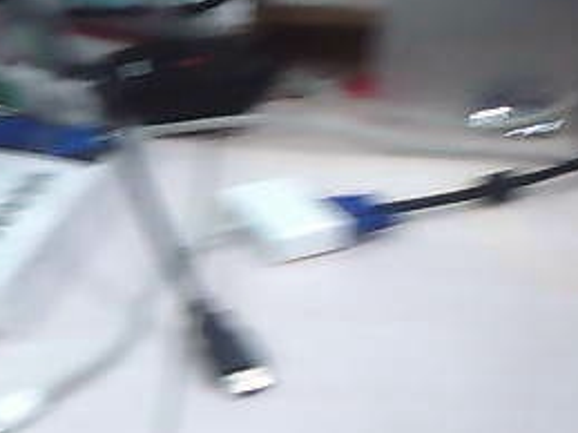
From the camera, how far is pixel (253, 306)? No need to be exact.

about 45cm

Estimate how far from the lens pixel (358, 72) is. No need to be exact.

about 70cm

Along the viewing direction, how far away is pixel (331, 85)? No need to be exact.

about 69cm

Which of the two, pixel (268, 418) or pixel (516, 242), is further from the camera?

pixel (516, 242)

